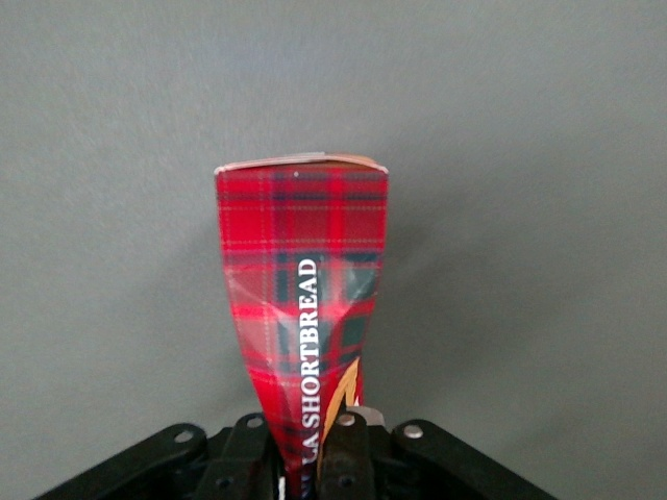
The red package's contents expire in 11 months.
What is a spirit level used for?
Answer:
It is used to check whether a surface is level or upright.
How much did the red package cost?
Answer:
I can't tell its price from the photo.
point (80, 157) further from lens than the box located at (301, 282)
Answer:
yep
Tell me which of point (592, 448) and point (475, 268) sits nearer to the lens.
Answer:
I'd say point (475, 268).
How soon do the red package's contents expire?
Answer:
In 11 months.
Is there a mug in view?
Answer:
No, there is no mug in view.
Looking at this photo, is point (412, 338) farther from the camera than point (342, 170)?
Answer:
yep
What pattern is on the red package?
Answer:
It has a tartan plaid pattern with dark crossing bands.
